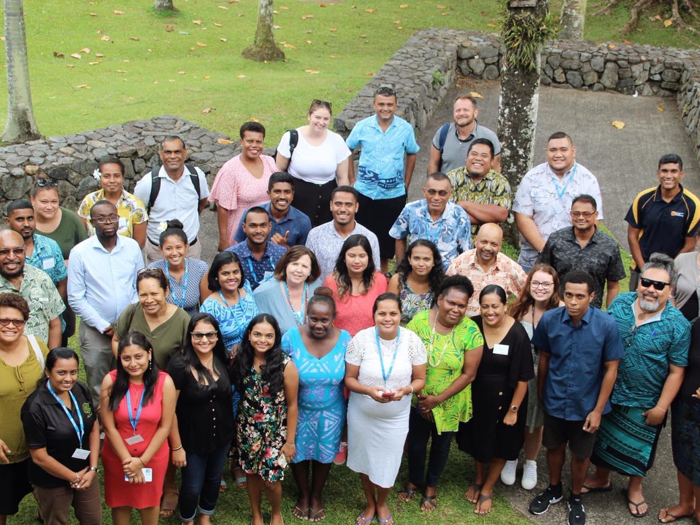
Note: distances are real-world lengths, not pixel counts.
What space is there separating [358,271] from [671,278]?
214 cm

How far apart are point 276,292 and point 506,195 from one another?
2.33 metres

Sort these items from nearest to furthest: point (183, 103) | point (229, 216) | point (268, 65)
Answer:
point (229, 216), point (183, 103), point (268, 65)

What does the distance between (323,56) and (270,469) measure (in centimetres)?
1284

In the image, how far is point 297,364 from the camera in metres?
5.15

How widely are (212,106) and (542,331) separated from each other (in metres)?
9.07

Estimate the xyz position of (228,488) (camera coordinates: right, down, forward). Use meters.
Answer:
(-0.87, 1.63, 5.76)

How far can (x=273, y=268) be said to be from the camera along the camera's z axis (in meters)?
6.16

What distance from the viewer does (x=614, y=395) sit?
5.43 metres

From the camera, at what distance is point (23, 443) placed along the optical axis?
15.8 ft

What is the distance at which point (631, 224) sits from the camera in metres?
6.92

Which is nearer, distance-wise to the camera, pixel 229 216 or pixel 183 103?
pixel 229 216

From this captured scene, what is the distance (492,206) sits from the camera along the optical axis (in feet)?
22.2

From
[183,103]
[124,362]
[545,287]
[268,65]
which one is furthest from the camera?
[268,65]

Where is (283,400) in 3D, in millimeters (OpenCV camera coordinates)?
(-424, 879, 5078)

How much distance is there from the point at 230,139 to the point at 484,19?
10.4 metres

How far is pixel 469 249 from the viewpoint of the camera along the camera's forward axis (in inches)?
248

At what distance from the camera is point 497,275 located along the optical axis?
5.87 metres

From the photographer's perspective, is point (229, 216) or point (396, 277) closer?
point (396, 277)

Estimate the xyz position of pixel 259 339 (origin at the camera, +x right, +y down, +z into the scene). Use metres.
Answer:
(-0.56, 0.47, 4.93)

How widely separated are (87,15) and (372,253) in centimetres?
1383

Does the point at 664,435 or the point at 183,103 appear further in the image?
the point at 183,103

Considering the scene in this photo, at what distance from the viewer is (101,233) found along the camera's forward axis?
5.77m
